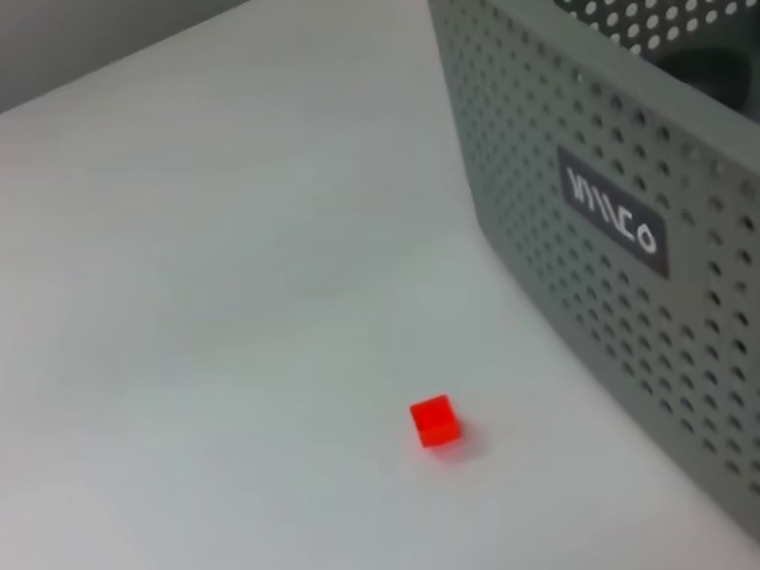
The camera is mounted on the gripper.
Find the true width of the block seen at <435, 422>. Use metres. Approx. 0.017 m.
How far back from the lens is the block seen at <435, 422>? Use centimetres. Approx. 37.5 cm.
